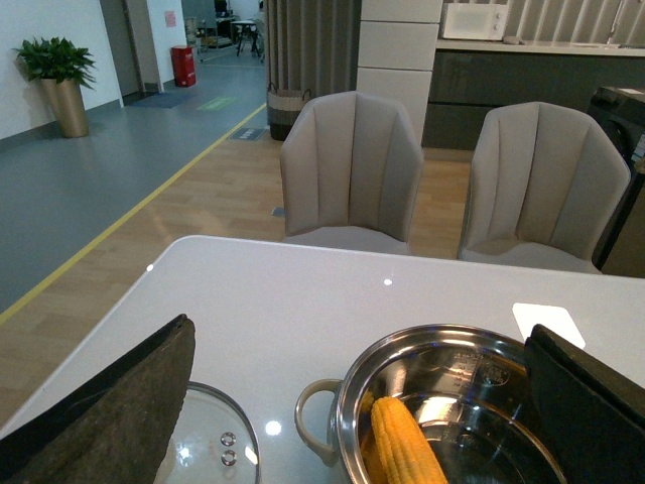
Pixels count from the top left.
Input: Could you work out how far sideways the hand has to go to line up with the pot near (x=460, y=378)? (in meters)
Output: 0.135 m to the right
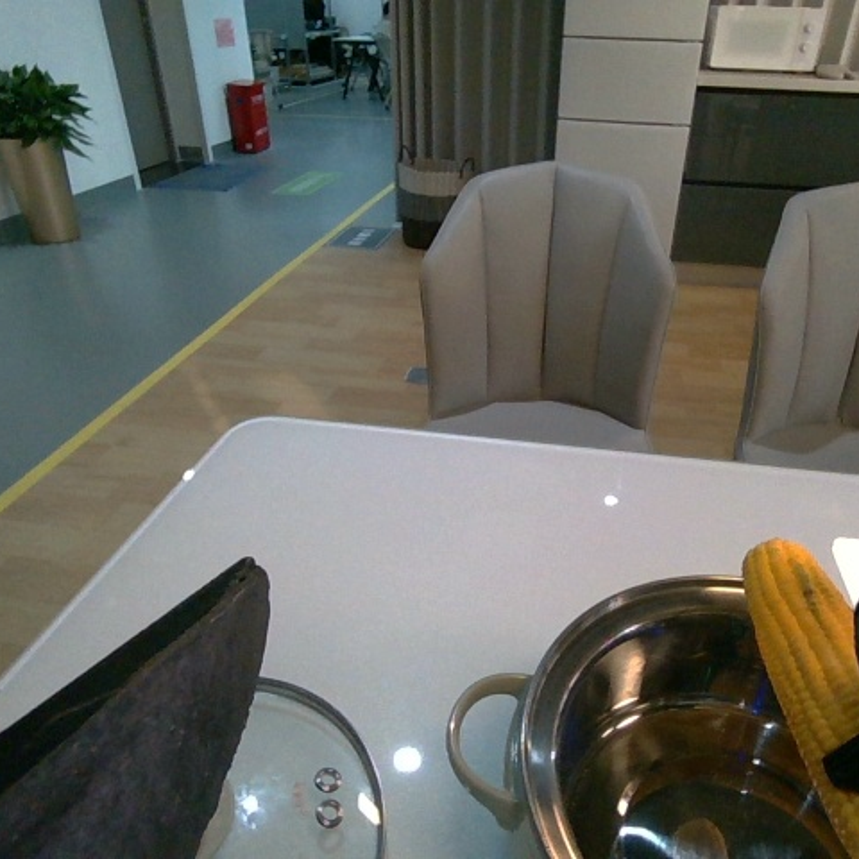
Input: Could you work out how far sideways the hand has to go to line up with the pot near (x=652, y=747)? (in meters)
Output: 0.083 m to the right
